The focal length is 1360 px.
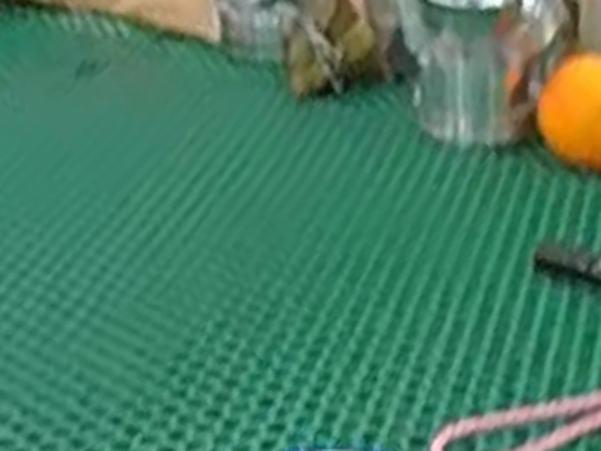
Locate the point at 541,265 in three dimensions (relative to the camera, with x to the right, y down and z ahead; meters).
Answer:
(0.122, 0.020, 0.684)

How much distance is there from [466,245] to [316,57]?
22.3cm

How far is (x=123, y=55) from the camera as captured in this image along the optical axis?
3.277 ft

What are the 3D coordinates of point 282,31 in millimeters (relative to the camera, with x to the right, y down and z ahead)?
(-13, -136, 969)

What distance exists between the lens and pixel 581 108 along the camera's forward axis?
2.521 feet

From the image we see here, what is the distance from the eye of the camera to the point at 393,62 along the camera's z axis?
0.943 m

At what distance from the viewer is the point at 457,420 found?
57.0cm

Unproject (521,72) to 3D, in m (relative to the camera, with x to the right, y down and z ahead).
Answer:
(0.130, -0.090, 0.804)

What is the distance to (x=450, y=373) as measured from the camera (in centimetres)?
61.1

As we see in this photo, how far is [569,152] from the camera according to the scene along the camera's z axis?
780 mm

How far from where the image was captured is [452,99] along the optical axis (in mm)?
832

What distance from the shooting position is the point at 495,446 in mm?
553

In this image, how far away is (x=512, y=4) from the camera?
31.05 inches
